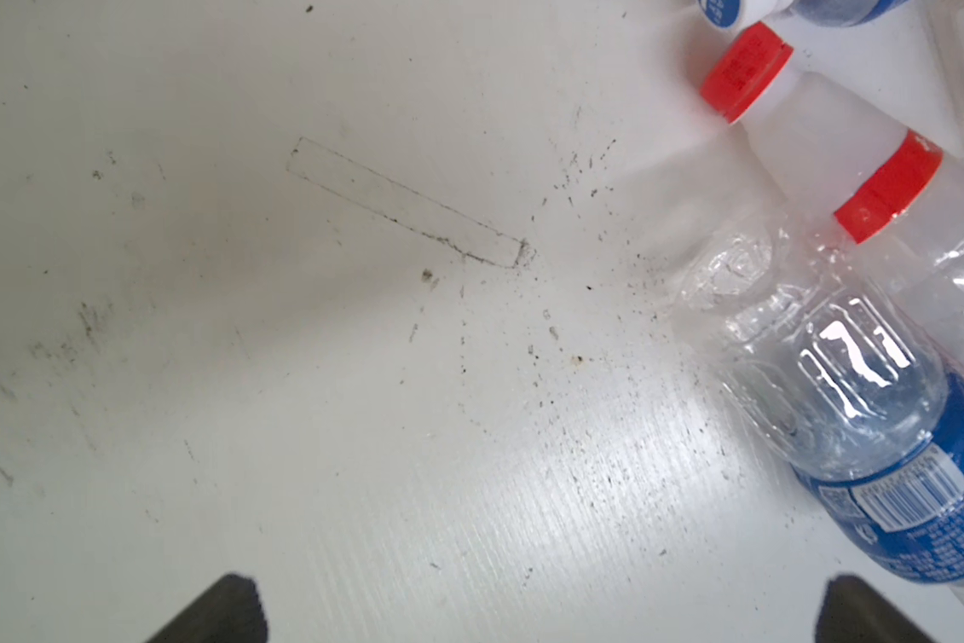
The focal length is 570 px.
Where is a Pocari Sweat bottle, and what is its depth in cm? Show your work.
Position in the image: (843, 385)
Edge pixels: (804, 483), (943, 363)
Span in the image = √((943 - 804)² + (483 - 363)²) = 184 px
Physical span ≈ 5.6 cm
Distance from the camera = focal length · physical span / span in the image = 570 · 5.6 / 184 = 17.3 cm
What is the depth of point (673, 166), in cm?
21.5
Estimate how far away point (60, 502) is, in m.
0.185
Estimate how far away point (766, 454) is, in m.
0.230
